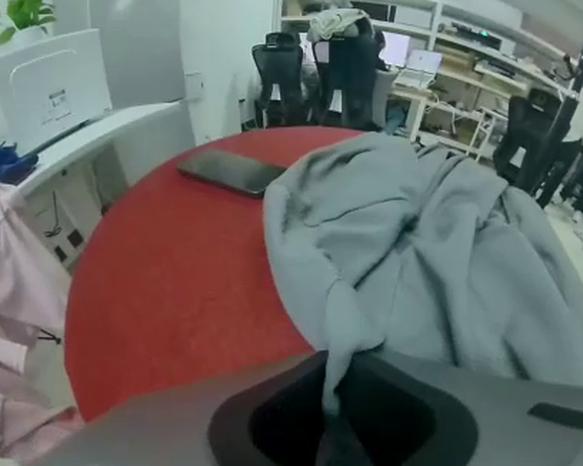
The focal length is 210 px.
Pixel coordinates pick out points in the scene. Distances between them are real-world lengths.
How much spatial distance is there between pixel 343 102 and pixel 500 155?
1.400 metres

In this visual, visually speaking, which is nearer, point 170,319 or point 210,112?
point 170,319

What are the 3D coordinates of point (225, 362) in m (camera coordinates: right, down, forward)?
(-0.042, 0.076, 0.117)

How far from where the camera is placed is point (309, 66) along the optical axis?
5.848ft

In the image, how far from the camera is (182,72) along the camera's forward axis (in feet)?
3.424

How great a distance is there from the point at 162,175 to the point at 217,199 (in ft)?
0.420

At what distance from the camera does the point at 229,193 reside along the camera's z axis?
25.6 cm

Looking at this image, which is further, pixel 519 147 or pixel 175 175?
pixel 519 147

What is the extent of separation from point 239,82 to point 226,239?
8.383 ft

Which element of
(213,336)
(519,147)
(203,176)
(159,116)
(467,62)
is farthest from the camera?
(467,62)

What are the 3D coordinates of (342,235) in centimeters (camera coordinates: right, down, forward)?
(3.6, 0.1, 15.1)

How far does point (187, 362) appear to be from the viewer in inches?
4.60

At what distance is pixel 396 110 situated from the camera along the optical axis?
155.0 centimetres

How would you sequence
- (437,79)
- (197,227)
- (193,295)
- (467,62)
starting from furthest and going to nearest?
(437,79), (467,62), (197,227), (193,295)

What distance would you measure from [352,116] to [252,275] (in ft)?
5.256

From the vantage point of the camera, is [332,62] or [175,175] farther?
[332,62]

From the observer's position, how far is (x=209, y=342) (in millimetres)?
127

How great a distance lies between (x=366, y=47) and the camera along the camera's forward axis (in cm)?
108.8

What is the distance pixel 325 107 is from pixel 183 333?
173.5cm

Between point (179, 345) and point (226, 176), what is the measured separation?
20.7 centimetres

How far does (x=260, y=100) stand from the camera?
80.20 inches

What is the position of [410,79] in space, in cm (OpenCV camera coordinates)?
(106.8, -150.9, 160.9)

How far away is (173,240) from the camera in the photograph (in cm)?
19.6
